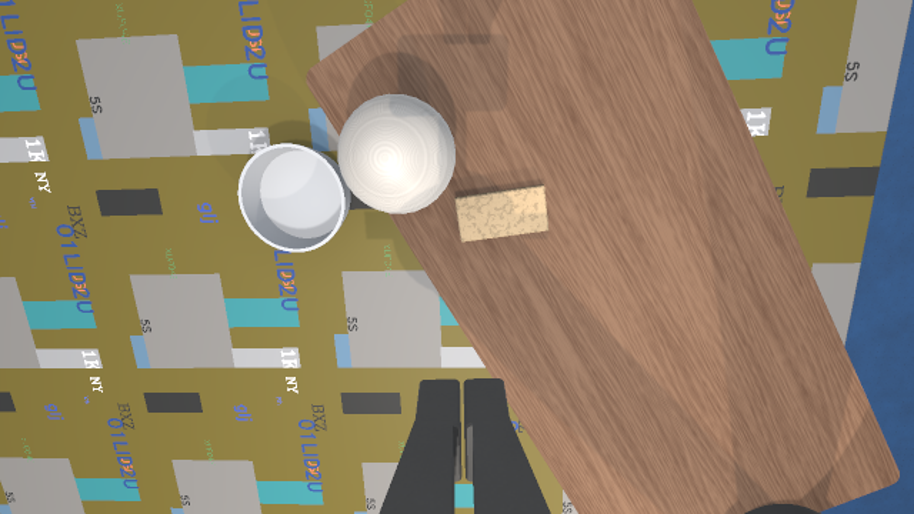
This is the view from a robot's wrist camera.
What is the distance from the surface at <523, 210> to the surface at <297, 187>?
0.148 m
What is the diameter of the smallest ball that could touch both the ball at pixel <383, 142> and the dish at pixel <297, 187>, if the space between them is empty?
0.008 m
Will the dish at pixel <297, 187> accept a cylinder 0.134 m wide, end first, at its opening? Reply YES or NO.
NO
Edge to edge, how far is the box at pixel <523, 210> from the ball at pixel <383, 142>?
0.016 m
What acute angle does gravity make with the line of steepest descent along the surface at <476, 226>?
90°
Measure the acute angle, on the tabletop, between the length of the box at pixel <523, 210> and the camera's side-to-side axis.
9°
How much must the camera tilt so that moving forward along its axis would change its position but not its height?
75°
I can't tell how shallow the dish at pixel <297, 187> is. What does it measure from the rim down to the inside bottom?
0.019 m
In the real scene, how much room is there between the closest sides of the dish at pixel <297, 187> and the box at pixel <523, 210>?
0.068 m
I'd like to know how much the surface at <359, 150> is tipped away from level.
27°
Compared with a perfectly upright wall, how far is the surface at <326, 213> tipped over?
90°
